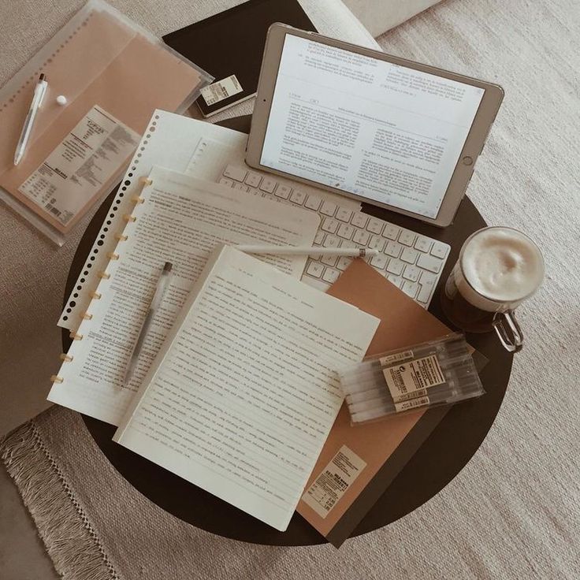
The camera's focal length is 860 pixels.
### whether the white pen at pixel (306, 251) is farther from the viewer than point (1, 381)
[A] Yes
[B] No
B

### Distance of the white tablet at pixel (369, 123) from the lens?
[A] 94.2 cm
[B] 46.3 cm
A

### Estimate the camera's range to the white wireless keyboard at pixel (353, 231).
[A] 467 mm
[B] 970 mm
B

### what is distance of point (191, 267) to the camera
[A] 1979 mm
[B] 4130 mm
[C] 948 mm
C

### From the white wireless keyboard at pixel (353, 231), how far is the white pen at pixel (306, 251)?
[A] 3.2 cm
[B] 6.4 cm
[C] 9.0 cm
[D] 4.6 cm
B

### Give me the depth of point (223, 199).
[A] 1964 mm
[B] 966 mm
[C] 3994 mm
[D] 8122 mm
B

